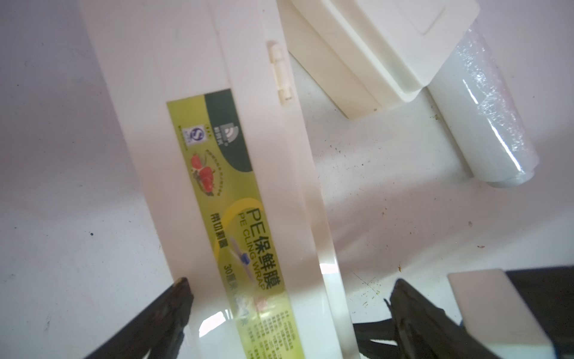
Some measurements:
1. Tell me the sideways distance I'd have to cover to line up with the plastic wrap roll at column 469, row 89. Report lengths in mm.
177 millimeters right, roughly.
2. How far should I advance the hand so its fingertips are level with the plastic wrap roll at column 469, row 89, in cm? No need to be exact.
Around 15 centimeters to go.
